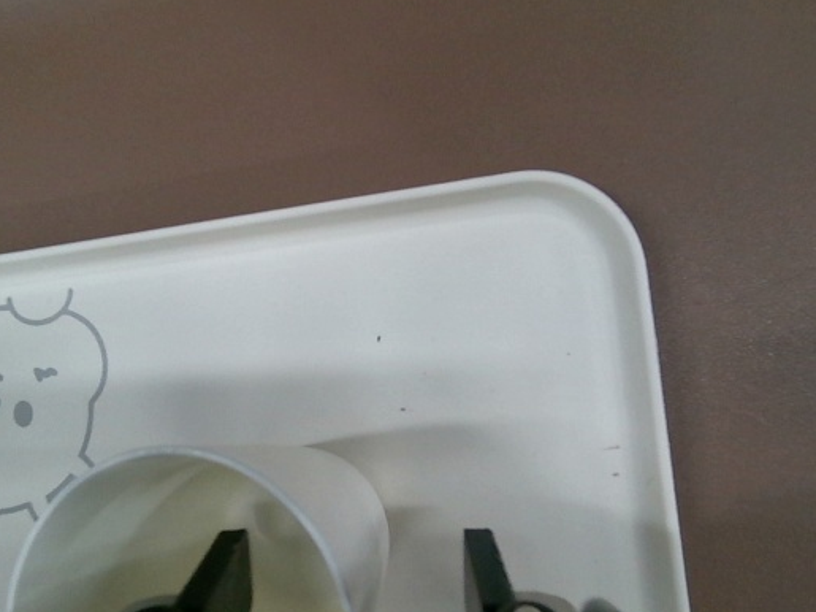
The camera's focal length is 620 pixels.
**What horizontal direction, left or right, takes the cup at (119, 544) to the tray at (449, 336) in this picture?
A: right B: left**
A

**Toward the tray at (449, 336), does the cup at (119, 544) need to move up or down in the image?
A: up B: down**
A

